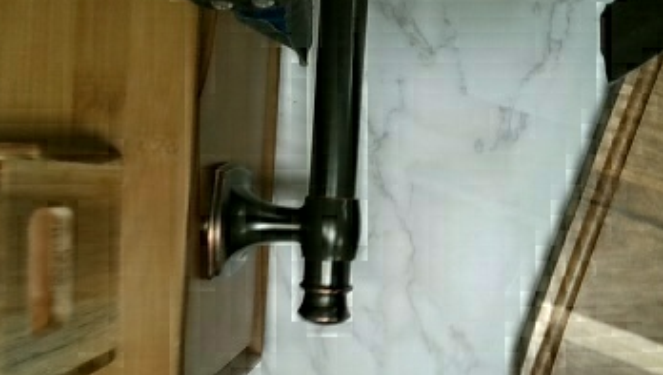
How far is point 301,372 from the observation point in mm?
344

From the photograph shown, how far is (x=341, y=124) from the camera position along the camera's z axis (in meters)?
0.255

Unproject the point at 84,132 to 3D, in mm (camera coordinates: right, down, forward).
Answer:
(-94, -21, 224)

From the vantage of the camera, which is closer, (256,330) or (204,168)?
(204,168)

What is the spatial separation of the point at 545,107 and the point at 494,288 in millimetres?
103

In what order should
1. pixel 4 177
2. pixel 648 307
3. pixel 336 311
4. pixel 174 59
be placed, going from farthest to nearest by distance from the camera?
pixel 648 307, pixel 336 311, pixel 174 59, pixel 4 177

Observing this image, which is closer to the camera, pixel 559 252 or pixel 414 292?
pixel 559 252

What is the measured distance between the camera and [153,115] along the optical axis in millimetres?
220

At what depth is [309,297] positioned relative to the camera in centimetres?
25.5

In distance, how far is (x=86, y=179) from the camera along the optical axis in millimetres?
203

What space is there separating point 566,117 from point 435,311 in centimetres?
12.9

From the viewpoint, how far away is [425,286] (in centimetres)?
33.1

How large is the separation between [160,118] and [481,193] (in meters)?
0.183

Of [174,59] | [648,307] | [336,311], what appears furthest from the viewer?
[648,307]

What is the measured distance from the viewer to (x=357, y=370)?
33.9 centimetres

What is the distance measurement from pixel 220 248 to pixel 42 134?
0.081 meters

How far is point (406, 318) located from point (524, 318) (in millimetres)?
64

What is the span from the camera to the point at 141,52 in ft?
0.724

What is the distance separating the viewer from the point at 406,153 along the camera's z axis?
331 millimetres

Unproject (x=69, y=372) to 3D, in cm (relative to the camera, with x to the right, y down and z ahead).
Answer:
(-8.7, 6.1, 19.8)

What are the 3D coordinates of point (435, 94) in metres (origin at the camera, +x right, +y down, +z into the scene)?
(0.058, -0.052, 0.328)

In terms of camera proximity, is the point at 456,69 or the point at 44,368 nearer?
the point at 44,368

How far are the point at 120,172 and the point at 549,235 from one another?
222mm
